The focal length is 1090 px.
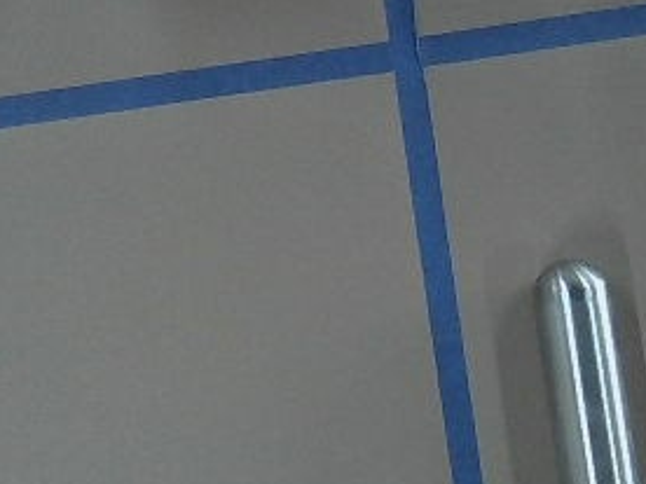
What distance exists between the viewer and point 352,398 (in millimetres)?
351

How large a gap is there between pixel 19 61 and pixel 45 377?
0.331 ft

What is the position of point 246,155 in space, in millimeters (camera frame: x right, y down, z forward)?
(-24, -28, 350)

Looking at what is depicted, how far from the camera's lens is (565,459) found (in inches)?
13.52

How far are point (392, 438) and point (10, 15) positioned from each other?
182 millimetres

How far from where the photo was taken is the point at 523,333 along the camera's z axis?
0.352 m

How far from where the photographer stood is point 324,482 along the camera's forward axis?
13.82 inches

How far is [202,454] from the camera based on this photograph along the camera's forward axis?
1.149 feet

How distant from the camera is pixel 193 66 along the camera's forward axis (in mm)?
349

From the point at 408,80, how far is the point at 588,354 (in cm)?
10.4

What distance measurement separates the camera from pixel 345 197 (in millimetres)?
351

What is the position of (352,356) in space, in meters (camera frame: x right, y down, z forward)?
(0.009, 0.037, 0.351)

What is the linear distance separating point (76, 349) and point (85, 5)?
109mm

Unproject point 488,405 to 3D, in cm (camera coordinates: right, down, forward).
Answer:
(5.4, 5.3, 35.2)

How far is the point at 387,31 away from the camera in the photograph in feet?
1.150

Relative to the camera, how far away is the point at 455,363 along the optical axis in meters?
0.352

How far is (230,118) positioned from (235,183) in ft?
0.069
